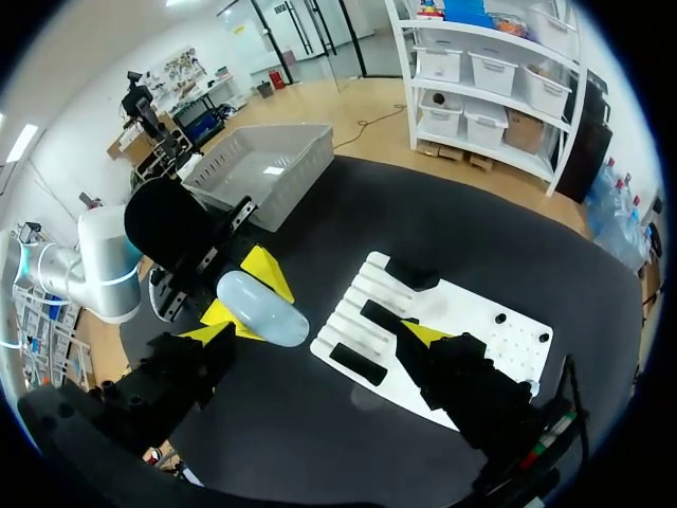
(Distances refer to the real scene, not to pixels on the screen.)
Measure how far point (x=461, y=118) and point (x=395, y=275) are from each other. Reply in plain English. The direct distance between point (x=461, y=118) and point (x=395, y=275) works out to 153.4 cm.
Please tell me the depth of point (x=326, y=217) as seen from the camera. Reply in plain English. The z-distance from the camera to point (x=326, y=217) is 36.6 cm.
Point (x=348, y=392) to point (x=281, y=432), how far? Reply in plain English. The direct distance between point (x=348, y=392) and point (x=281, y=432) works out to 10.6 cm.
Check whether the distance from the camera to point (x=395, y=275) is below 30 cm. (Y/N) Y
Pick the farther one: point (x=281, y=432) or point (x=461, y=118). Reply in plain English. When point (x=281, y=432) and point (x=461, y=118) are compared by camera distance, the farther is point (x=461, y=118).
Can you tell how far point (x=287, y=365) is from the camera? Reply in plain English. The distance between the lens and point (x=287, y=365) is 25.5 cm.
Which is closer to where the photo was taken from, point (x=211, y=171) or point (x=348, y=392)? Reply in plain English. In this photo, of point (x=211, y=171) and point (x=348, y=392), the one closer to the camera is point (x=348, y=392).
